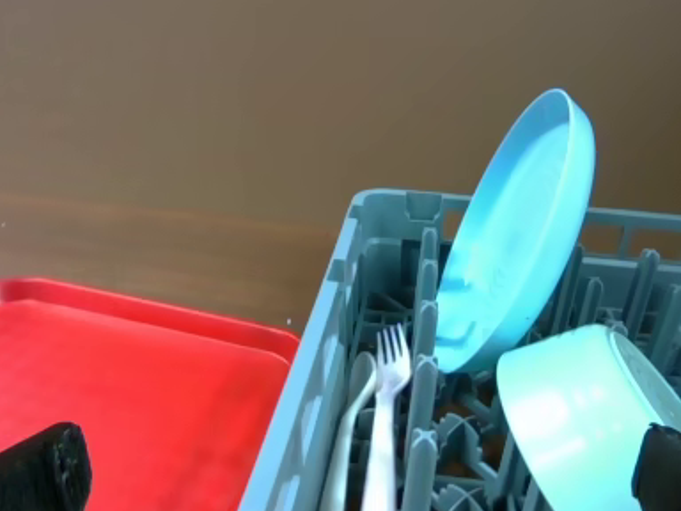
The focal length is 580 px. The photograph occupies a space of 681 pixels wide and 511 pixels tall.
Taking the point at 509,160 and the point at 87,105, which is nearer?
the point at 509,160

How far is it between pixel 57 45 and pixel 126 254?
23.8 cm

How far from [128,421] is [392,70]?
1.261ft

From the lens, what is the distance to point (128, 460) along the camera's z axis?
337 mm

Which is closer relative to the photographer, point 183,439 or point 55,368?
point 183,439

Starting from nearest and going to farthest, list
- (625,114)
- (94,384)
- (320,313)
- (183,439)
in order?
1. (320,313)
2. (183,439)
3. (94,384)
4. (625,114)

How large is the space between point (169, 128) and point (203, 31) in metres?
0.112

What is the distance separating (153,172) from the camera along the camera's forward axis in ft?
2.135

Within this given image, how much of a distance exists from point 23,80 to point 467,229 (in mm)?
512

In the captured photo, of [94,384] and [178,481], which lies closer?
[178,481]

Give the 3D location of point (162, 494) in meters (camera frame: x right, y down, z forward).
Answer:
(-0.096, 0.129, 0.316)

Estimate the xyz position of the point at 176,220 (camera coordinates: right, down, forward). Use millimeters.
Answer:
(-183, -39, 651)

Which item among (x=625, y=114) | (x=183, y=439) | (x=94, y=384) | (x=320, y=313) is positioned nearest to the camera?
(x=320, y=313)

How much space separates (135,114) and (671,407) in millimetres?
570

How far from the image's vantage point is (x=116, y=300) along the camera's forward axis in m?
0.469

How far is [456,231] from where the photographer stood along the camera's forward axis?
1.530ft

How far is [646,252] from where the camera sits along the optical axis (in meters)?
0.405

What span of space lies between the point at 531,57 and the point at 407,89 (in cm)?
11.9

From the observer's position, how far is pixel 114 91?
0.617m

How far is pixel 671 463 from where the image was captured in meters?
0.085

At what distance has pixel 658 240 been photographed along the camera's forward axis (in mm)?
449

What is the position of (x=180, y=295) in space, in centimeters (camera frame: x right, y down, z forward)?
(-14.0, 3.5, 51.1)

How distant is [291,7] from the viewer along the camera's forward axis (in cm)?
54.4
